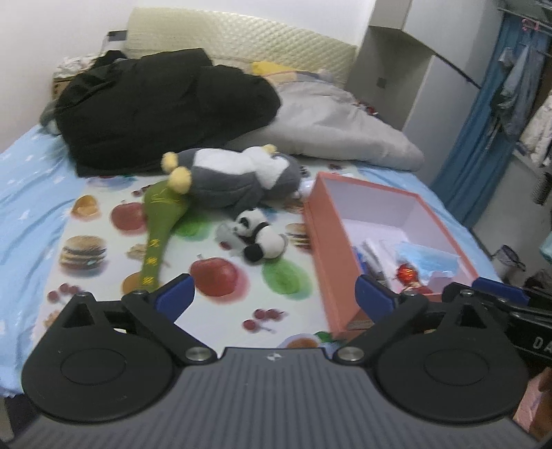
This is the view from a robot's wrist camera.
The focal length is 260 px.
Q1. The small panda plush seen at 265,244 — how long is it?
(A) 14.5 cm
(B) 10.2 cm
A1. B

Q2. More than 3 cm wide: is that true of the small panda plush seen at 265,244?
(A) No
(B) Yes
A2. B

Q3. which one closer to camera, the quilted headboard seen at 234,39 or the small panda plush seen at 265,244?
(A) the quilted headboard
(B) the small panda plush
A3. B

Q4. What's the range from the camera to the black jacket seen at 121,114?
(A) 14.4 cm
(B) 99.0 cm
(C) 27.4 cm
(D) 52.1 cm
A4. D

